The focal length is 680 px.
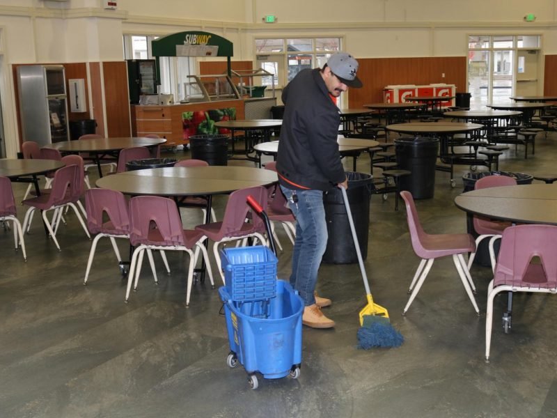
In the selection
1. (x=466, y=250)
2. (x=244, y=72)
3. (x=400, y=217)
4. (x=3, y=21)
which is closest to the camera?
(x=466, y=250)

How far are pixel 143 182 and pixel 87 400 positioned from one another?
2424mm

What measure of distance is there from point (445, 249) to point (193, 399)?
6.27 ft

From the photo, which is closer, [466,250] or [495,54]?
[466,250]

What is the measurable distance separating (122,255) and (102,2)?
29.1 feet

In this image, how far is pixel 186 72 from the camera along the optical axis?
17703mm

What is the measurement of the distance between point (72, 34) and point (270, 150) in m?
7.64

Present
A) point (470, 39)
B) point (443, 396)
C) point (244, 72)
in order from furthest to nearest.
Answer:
point (470, 39)
point (244, 72)
point (443, 396)

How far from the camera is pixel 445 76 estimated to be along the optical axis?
23.0m

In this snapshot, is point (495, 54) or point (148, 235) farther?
point (495, 54)

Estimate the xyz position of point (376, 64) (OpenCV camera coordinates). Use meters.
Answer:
(3.20, -4.72, 22.29)

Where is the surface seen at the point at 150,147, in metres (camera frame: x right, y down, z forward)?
(-1.71, -0.82, 9.17)

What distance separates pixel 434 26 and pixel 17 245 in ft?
61.5

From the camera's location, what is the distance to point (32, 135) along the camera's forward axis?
13190 mm

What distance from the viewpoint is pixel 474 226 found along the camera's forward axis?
498 cm

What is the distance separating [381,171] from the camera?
1163 cm

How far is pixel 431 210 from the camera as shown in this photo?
26.4 ft

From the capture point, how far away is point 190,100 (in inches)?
579

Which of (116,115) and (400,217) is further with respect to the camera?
(116,115)

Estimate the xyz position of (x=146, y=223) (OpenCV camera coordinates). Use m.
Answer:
(-0.93, 0.10, 4.86)

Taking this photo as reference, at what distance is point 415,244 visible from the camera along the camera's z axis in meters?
4.42

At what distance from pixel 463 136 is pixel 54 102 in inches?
374

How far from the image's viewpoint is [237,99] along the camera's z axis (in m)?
15.7
